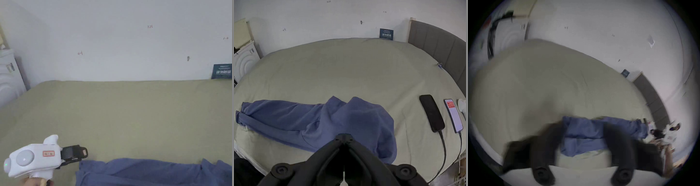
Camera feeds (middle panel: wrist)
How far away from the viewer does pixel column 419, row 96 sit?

In camera coordinates, pixel column 419, row 96 has a depth of 0.276 m.

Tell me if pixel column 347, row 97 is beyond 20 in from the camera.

No.

